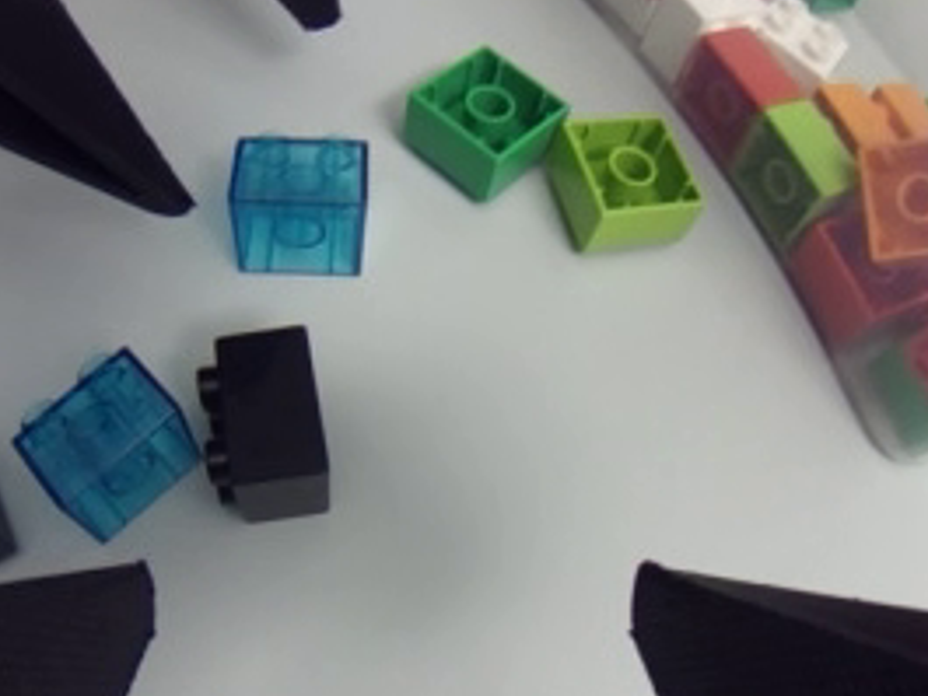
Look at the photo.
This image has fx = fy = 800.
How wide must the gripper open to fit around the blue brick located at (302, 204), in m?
about 0.031 metres
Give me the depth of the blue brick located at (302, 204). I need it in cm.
about 17.9 centimetres
